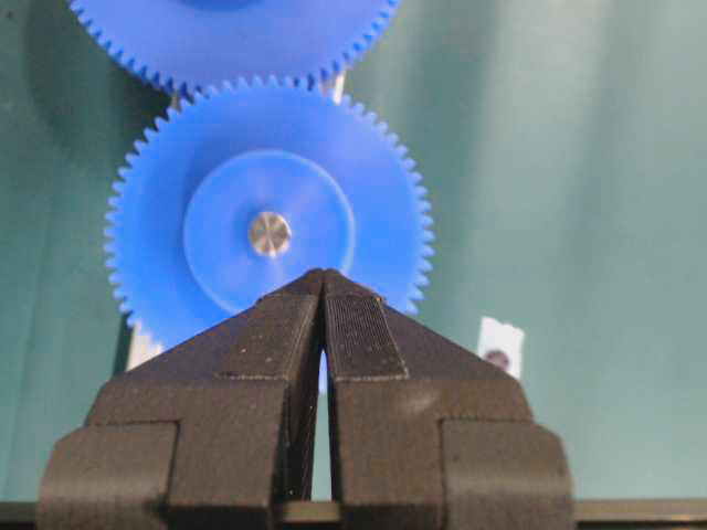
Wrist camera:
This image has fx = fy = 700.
how much farther is point <442, 139> compared to point <326, 18>
Use cm.
6.8

How much distance separates the camera from the shaft @ <271, 234> (cm)?
20.3

Given 10 centimetres, is point <20, 52> nearer the camera than that? Reply YES or NO.
NO.

What margin of depth does point <478, 102> have over point <157, 30> (cm)?
7.3

